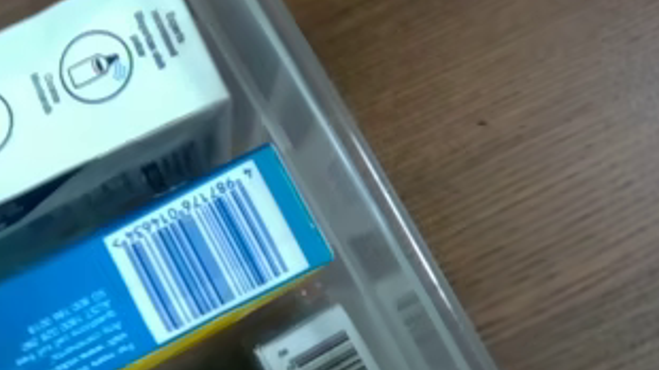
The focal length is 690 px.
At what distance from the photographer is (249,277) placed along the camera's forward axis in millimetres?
128

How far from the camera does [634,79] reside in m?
0.240

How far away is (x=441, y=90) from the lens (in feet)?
0.758

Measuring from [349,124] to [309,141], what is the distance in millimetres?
14

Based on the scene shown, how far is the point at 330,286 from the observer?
0.710 feet

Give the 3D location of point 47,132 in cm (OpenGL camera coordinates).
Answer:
(-5.5, 1.0, -12.9)

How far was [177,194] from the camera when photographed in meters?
0.129

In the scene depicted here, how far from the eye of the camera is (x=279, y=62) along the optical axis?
0.736 ft

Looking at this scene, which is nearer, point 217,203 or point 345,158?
point 217,203

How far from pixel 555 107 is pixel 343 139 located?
67mm

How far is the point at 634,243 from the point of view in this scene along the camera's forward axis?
23.3 cm

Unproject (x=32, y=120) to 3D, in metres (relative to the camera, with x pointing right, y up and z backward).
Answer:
(-0.058, 0.013, -0.128)

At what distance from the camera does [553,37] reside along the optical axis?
0.238 m

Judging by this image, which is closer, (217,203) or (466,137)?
(217,203)

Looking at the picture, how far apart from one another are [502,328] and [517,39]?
0.299 feet

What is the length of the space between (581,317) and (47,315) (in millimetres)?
167

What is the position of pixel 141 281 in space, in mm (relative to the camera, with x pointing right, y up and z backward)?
(-35, -18, -125)

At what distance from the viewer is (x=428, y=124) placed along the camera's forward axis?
229 millimetres

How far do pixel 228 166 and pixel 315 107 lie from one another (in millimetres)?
97

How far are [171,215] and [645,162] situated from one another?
167 mm

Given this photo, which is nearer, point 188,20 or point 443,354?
point 188,20
